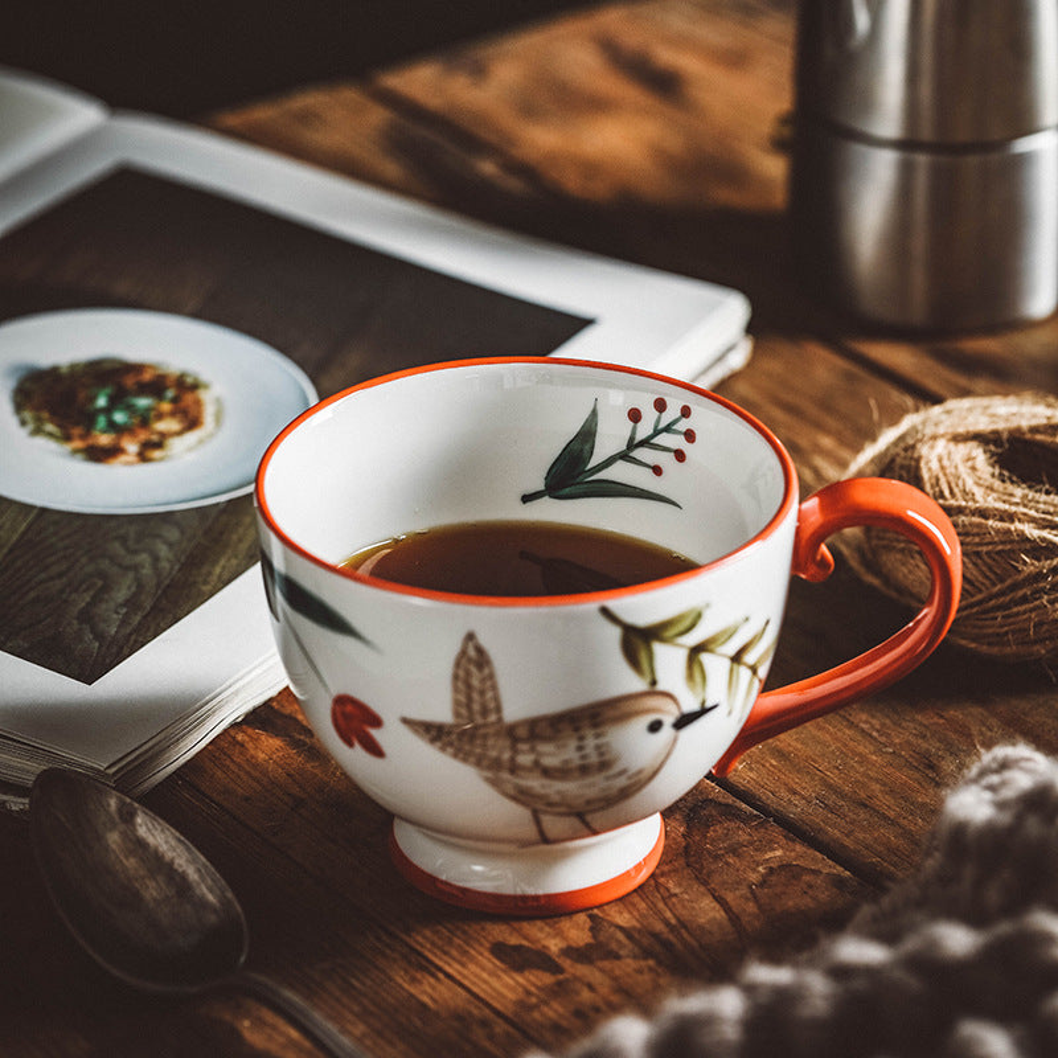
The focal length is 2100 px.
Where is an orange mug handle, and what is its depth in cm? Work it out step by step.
Position in the image: (821, 565)
Edge pixels: (726, 774), (919, 491)
Span in the image = √((919 − 726)² + (774 − 491)²) = 343 px
True span ≈ 6.8 cm
Distance = focal length × true span / span in the image = 2100 × 6.8 / 343 = 41.6 cm
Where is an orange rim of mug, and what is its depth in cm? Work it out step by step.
Position in the image: (536, 598)
Edge pixels: (254, 491), (794, 475)
Span in the image = √((794 − 254)² + (491 − 475)²) = 540 px
True span ≈ 10.4 cm
Distance = focal length × true span / span in the image = 2100 × 10.4 / 540 = 40.4 cm
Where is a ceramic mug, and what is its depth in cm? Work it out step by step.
Position in the image: (557, 676)
Edge pixels: (277, 639), (959, 575)
Span in the image = √((959 − 277)² + (639 − 575)²) = 685 px
True span ≈ 13.3 cm
Distance = focal length × true span / span in the image = 2100 × 13.3 / 685 = 40.8 cm
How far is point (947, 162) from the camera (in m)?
0.615
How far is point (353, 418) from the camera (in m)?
0.444
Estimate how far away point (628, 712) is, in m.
0.386
